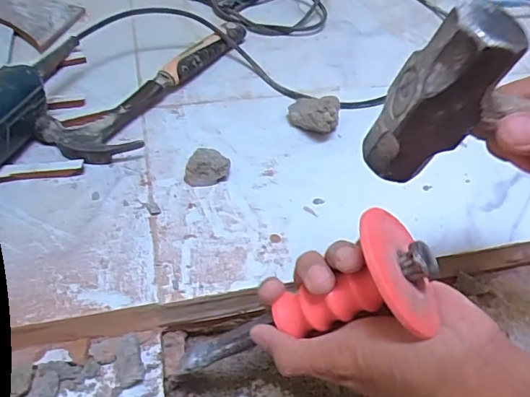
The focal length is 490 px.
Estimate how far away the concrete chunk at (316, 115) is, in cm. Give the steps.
Edge pixels: (286, 114), (339, 114)
Actual span across the line of sight: about 5.6 cm
Apparent span = 339 - 286 = 53 px
Distance from the camera = focal length * actual span / apparent span = 490 * 5.6 / 53 = 51.8 cm
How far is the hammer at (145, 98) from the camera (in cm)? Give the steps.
Edge pixels: (36, 138), (246, 32)
Actual span across the line of sight: about 26.7 cm
Apparent span = sqrt((246 - 36)^2 + (138 - 32)^2) = 235 px
Distance from the camera = focal length * actual span / apparent span = 490 * 26.7 / 235 = 55.7 cm
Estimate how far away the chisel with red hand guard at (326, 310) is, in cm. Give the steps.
Edge pixels: (180, 361), (439, 322)
Actual span across the line of sight: about 17.2 cm
Apparent span = sqrt((439 - 180)^2 + (361 - 322)^2) = 262 px
Distance from the camera = focal length * actual span / apparent span = 490 * 17.2 / 262 = 32.2 cm
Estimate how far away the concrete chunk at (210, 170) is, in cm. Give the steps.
Edge pixels: (185, 167), (230, 167)
Actual span across the line of sight: about 4.4 cm
Apparent span = 230 - 185 = 45 px
Distance from the camera = focal length * actual span / apparent span = 490 * 4.4 / 45 = 47.9 cm
